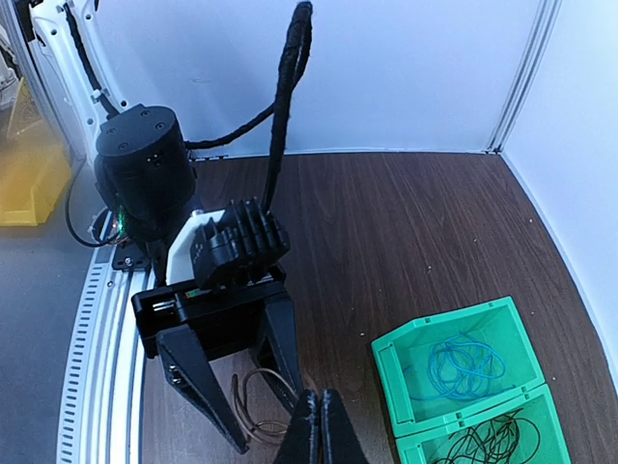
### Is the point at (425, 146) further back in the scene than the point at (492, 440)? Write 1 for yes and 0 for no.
1

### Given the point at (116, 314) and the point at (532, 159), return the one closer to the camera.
point at (116, 314)

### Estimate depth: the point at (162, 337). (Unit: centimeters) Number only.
16.0

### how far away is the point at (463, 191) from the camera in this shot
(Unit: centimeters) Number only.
58.2

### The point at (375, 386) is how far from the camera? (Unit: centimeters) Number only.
36.6

